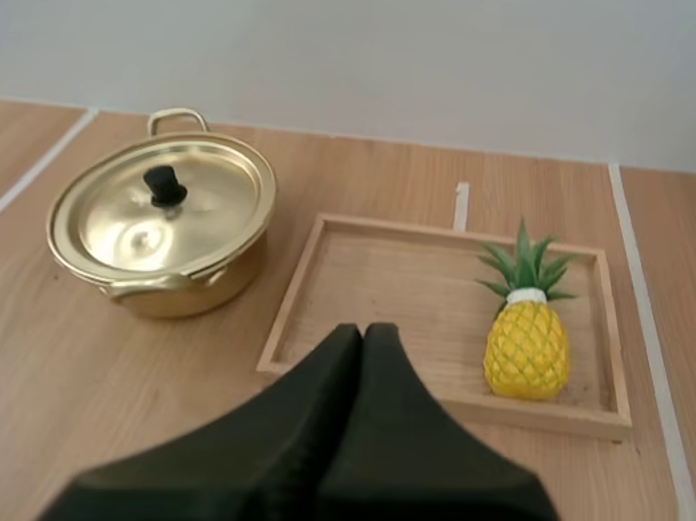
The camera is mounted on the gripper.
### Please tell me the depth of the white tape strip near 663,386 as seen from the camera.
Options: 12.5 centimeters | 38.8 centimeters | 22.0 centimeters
38.8 centimeters

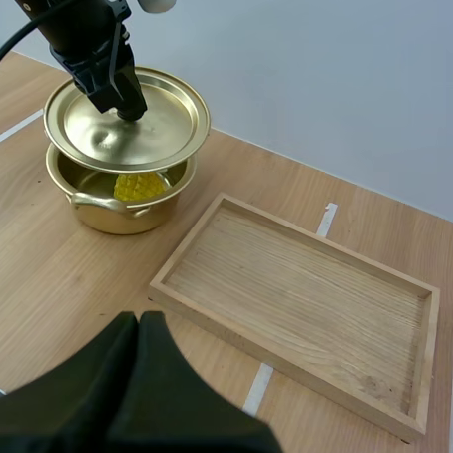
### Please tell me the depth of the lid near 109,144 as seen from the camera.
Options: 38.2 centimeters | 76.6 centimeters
38.2 centimeters

